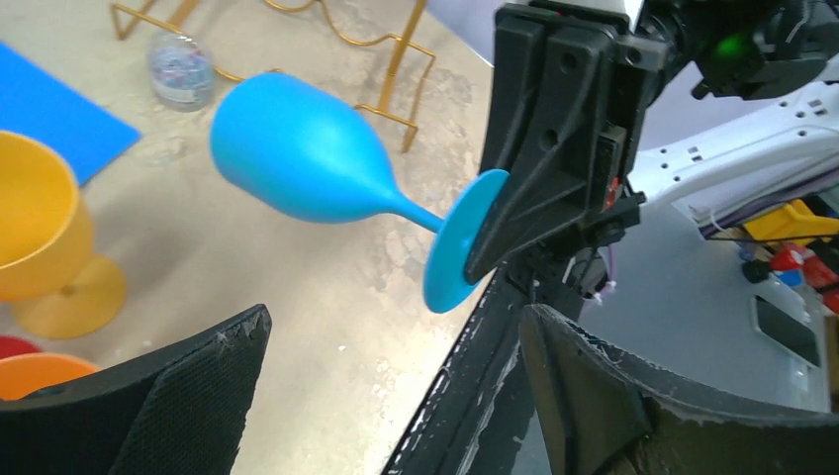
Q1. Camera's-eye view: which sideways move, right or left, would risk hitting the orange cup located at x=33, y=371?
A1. Left.

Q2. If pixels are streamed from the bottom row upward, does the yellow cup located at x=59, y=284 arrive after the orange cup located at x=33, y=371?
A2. Yes.

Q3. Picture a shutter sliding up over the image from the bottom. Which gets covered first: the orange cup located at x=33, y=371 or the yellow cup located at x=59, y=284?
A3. The orange cup.

